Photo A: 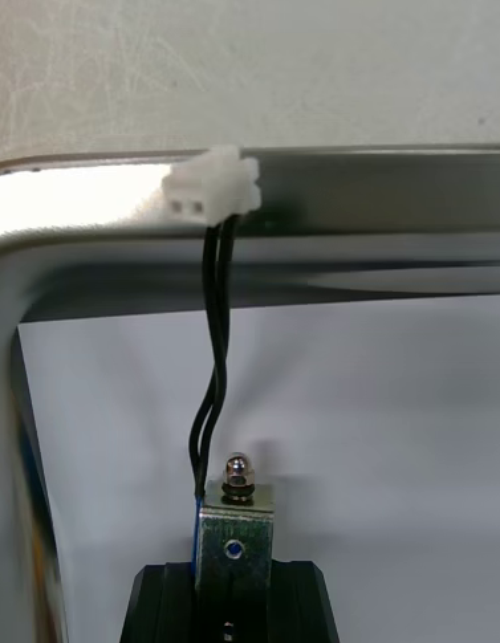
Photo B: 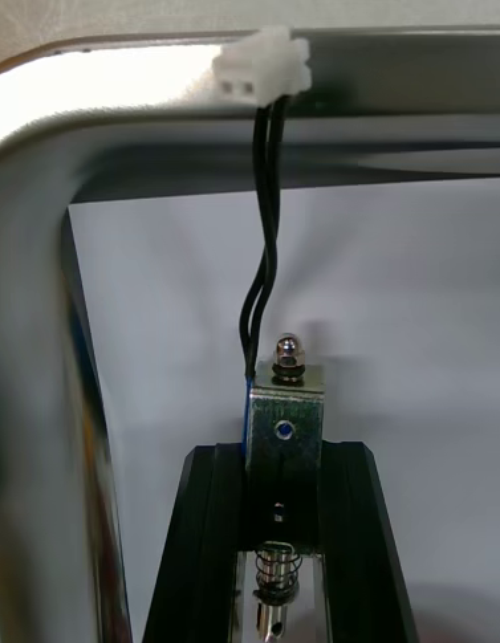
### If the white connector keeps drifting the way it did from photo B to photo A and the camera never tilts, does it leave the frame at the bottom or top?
bottom

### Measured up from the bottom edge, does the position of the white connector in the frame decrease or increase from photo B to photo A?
decrease

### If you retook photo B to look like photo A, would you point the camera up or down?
up

